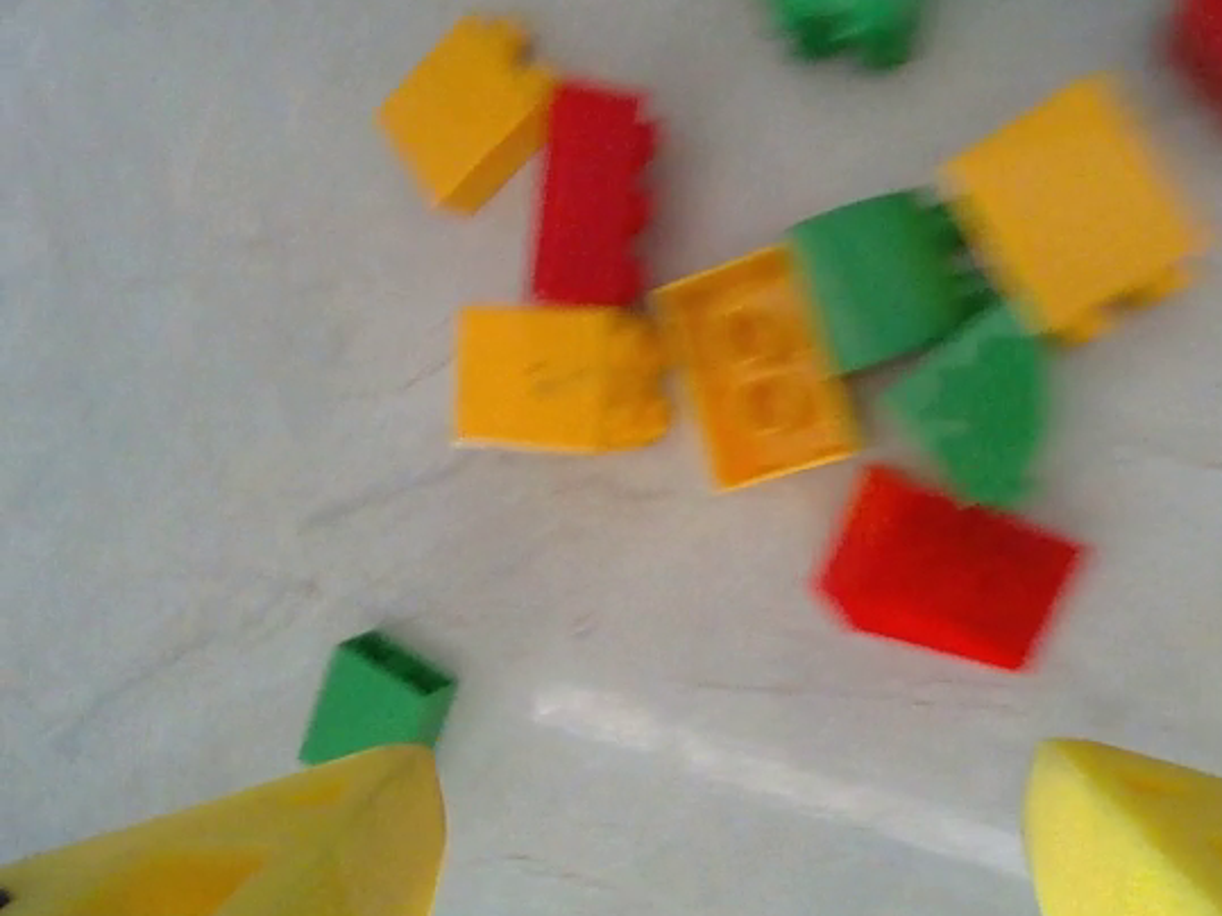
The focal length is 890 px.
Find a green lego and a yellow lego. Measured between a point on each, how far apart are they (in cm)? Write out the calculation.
Green lego: at (386, 694), depth ≈ 23.8 cm
Yellow lego: at (1080, 225), depth ≈ 16.3 cm
Gap across the image ≈ 18.8 cm
Depth gap = 23.8 − 16.3 = 7.5 cm
Straight-line distance = √(gap across the image² + depth gap²) = √(18.8² + 7.5²) = 20.2 cm
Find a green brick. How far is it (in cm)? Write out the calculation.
Position in the image: (889, 282)
Edges: (867, 200), (919, 347)
Apparent size = √((919 − 867)² + (347 − 200)²) = 156 px
Real size ≈ 3.2 cm
Depth = focal length × real size / apparent size = 890 × 3.2 / 156 = 18.3 cm
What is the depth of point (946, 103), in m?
0.199
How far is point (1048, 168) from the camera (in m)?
0.164
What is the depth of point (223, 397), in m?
0.268
